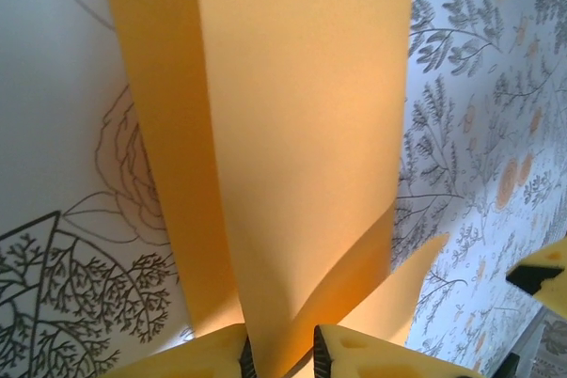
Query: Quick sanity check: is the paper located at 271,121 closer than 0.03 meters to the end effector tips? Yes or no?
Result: No
